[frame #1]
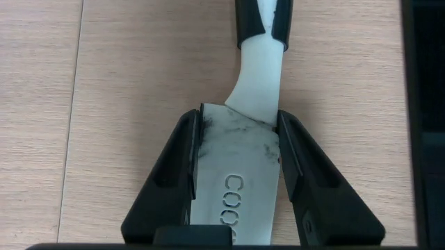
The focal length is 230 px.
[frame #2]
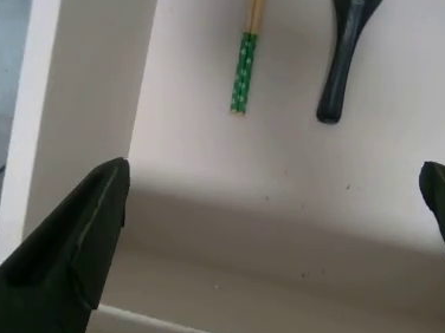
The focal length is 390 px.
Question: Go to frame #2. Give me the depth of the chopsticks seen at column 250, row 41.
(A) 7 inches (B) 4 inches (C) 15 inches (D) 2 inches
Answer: C

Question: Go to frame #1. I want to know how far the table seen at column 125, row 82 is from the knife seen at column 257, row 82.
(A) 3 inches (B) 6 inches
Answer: A

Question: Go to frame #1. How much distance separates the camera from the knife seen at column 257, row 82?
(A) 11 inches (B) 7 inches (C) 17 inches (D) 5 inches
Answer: D

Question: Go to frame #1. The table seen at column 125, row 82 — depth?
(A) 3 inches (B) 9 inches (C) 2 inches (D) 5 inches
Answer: D

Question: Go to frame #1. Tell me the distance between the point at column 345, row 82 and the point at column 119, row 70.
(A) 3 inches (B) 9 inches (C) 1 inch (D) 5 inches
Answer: D

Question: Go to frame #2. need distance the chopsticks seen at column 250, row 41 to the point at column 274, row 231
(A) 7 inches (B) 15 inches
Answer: A

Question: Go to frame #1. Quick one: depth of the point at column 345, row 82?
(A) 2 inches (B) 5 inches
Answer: B

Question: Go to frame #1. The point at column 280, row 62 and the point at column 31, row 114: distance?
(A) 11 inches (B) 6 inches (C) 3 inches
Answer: B

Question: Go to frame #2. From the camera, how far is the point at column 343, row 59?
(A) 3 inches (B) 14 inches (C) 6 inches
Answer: B

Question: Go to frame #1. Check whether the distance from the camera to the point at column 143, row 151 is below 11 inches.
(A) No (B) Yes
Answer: B

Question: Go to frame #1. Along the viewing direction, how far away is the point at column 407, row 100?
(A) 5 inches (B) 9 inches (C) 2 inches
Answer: A

